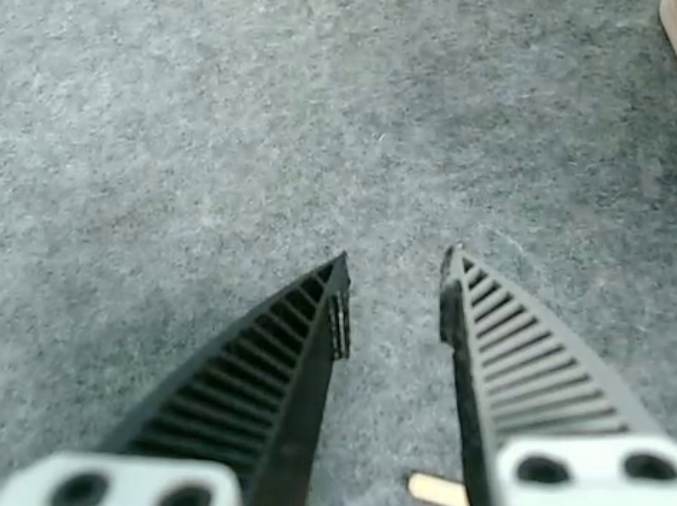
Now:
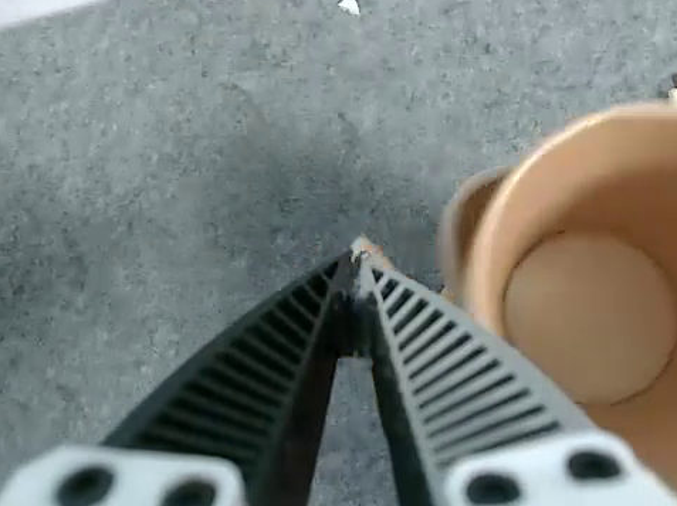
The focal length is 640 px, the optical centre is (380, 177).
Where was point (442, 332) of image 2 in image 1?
on the gripper
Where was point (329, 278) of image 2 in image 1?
on the gripper
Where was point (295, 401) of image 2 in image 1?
on the gripper
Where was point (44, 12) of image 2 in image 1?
out of view
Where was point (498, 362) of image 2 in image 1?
on the gripper
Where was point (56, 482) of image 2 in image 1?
on the gripper
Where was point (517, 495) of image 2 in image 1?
on the gripper
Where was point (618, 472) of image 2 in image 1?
on the gripper
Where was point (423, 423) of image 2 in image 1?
on the gripper
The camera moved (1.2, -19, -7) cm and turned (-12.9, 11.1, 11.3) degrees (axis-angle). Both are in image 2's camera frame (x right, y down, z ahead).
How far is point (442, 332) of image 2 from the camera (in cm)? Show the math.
Same point in image 1: it moves with the camera, so can't triangulate
Depth by eye ~ 10.4 cm
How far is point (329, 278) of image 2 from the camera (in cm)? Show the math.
Same point in image 1: it moves with the camera, so can't triangulate
Depth by eye ~ 13.1 cm
